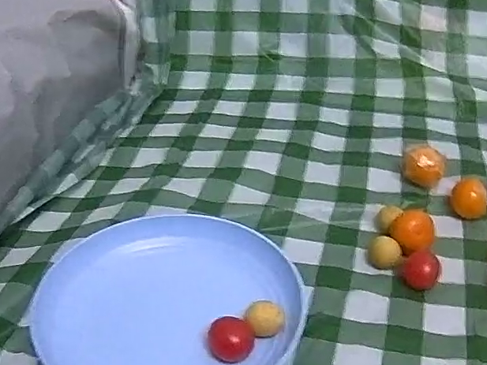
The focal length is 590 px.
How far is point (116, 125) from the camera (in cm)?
63.3
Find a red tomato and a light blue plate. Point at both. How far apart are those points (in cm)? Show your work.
Red tomato: pixel (230, 340), depth ~ 39.0 cm
Light blue plate: pixel (124, 311), depth ~ 43.1 cm
Gap in the image plane ~ 8.1 cm
Depth gap = 43.1 - 39.0 = 4.1 cm
Total distance = sqrt(gap in the image plane**2 + depth gap**2) = sqrt(8.1**2 + 4.1**2) = 9.1 cm
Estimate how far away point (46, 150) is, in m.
0.55
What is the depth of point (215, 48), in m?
0.73
